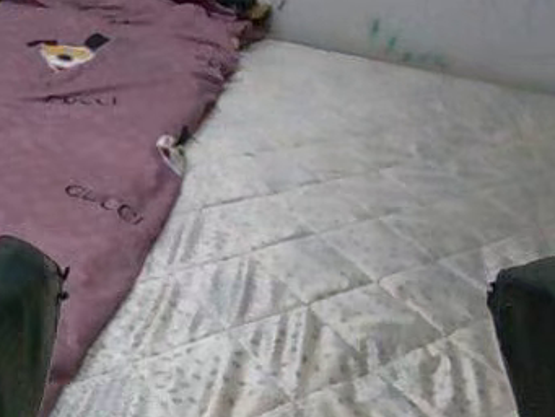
quick q: the spot at pixel (220, 214) under 49 cm from the cam? Write 1 for yes and 0 for no.
0
quick q: the spot at pixel (181, 41) under 200 cm from the cam? Write 1 for yes and 0 for no.
1
quick q: the spot at pixel (435, 186) under 73 cm from the cam? Write 1 for yes and 0 for no.
0
quick q: the spot at pixel (339, 403) under 30 cm from the cam? Write 1 for yes and 0 for no.
0
quick q: the spot at pixel (65, 235) under 140 cm from the cam? Write 1 for yes and 0 for no.
1
quick q: the spot at pixel (334, 202) under 100 cm from the cam? Write 1 for yes and 0 for no.
1
the depth at the spot at pixel (70, 51) in centimeters?
About 103.4 cm.
In three-dimensional space, how far apart are the spot at pixel (181, 41) and the spot at pixel (435, 186) in centimeters?
Looks like 49.4 cm.
